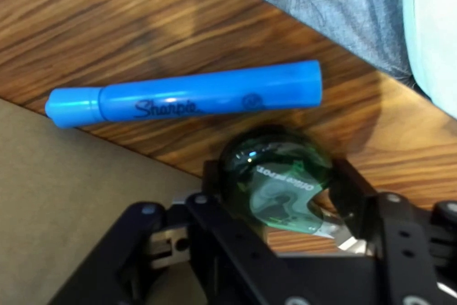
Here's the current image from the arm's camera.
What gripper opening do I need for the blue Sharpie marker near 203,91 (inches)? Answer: Best guess: 0.7 in.
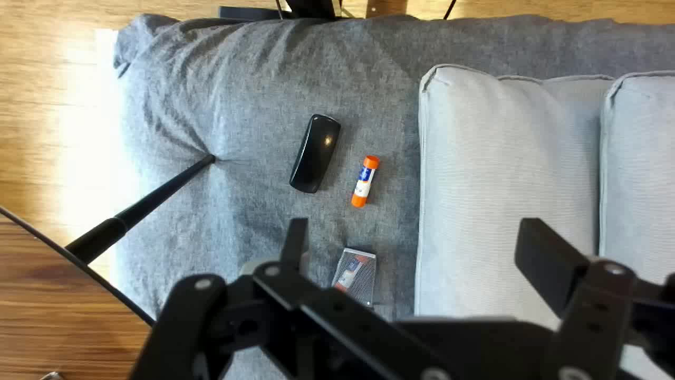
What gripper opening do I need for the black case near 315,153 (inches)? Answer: Best guess: 2.5 in.
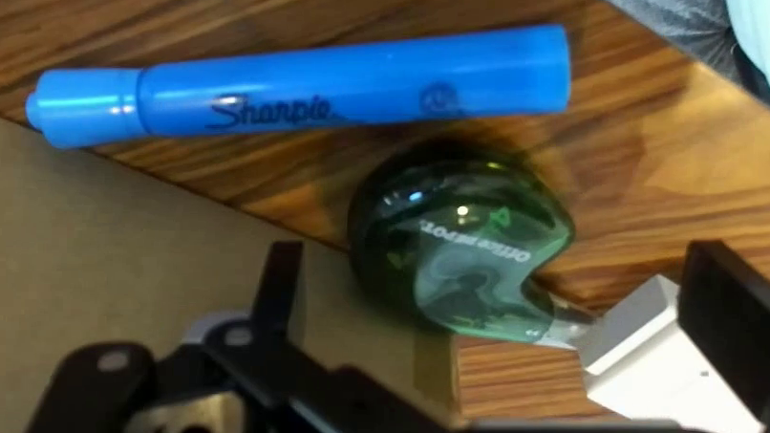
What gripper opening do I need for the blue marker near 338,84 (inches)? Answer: Best guess: 0.7 in.
